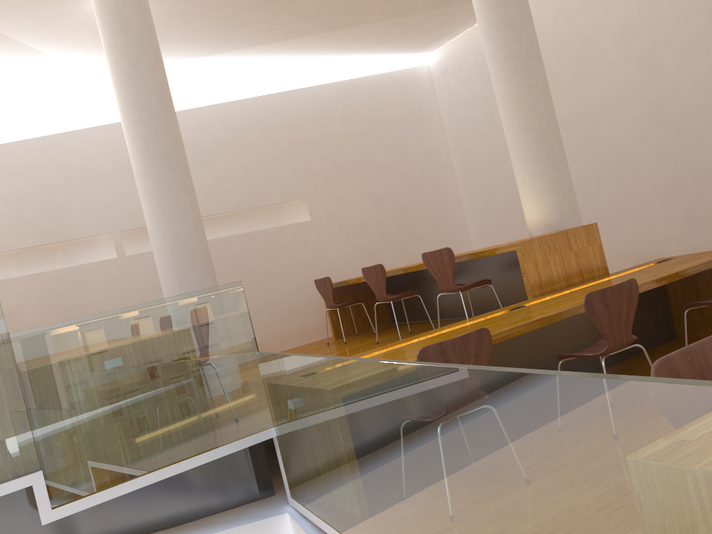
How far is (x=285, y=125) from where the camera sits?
767 cm

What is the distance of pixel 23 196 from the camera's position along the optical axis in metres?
6.30

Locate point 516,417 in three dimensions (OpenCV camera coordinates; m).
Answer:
(0.35, 0.33, 1.42)

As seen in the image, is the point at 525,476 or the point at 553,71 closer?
the point at 525,476

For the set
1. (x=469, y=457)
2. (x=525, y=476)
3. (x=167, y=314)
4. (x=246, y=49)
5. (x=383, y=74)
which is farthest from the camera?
(x=383, y=74)

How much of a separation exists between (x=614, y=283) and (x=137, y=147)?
11.7 feet

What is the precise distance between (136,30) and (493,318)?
139 inches

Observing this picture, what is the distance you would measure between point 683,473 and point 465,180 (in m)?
7.74

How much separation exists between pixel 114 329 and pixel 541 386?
2273mm

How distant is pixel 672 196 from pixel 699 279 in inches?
68.1

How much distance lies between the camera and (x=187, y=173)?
204 inches

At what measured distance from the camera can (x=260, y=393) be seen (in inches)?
132

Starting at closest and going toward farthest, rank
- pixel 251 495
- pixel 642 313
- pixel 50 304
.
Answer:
pixel 251 495
pixel 642 313
pixel 50 304

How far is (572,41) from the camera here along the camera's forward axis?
6.68m

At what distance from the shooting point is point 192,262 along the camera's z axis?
506 cm

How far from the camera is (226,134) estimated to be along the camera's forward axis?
7318 millimetres

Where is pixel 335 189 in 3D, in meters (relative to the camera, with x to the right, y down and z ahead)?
(-0.25, -0.94, 7.87)

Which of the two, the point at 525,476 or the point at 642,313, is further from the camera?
the point at 642,313

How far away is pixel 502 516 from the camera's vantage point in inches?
61.2

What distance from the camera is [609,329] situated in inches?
124

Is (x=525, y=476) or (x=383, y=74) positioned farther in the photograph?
(x=383, y=74)

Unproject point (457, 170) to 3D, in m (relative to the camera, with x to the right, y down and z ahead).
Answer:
(1.35, -1.29, 8.67)

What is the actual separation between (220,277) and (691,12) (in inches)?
202
